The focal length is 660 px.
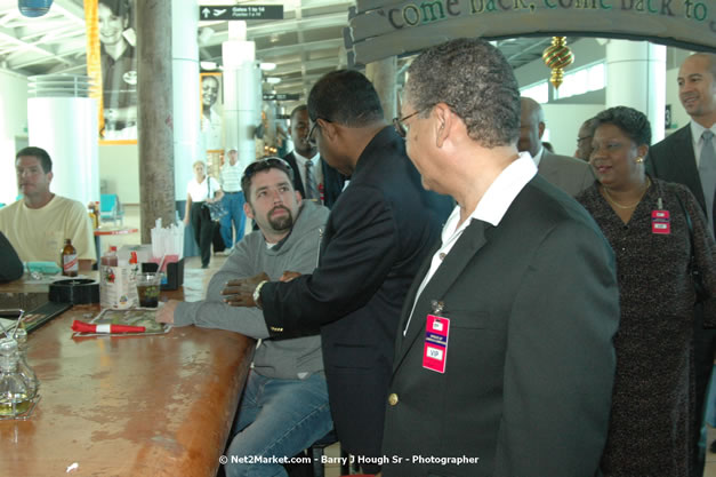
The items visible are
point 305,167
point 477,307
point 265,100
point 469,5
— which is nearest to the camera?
point 477,307

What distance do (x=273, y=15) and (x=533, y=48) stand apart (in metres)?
15.7

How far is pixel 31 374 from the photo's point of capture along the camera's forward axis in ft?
4.92

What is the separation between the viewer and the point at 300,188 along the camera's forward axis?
5453mm

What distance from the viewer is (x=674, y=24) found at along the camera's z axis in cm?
238

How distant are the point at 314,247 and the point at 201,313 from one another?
0.52 m

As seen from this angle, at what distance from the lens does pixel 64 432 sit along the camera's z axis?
4.37ft

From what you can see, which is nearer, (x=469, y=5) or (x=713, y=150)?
(x=469, y=5)

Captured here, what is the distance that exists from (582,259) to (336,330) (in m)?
1.17

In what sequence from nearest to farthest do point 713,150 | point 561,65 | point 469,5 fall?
1. point 469,5
2. point 713,150
3. point 561,65

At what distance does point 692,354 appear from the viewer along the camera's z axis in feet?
8.77

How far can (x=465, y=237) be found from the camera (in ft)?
4.24

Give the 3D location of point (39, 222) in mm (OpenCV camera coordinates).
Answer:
(-2034, -102, 4207)

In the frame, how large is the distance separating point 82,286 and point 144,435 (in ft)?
5.24

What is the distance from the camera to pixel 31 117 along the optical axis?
27.5 ft

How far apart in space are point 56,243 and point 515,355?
3761mm

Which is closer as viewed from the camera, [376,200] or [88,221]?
[376,200]

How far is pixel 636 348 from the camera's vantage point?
8.46ft

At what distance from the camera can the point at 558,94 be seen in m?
24.6

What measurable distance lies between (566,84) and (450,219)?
23812 mm

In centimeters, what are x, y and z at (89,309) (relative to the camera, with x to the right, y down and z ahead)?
(-108, 28, 265)

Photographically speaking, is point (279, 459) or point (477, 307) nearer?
point (477, 307)

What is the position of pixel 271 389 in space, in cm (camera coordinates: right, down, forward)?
(-33, 57, 251)
